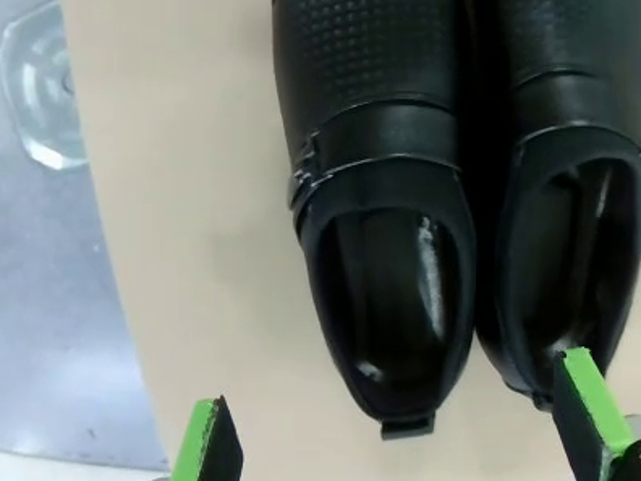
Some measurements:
Measured in 3D, the distance from the shoes seen at (457, 133) to the spot at pixel (62, 415) is 66.7 in.
The spot at pixel (551, 110) is at a depth of 7.8 in.
Of the pair the shoes seen at (457, 133) and the spot at pixel (62, 415), the one farther out is the spot at pixel (62, 415).
The spot at pixel (384, 357) appears at a camera distance of 9.4 in.
From where the picture was taken, the spot at pixel (233, 67) is about 11.5 in away.
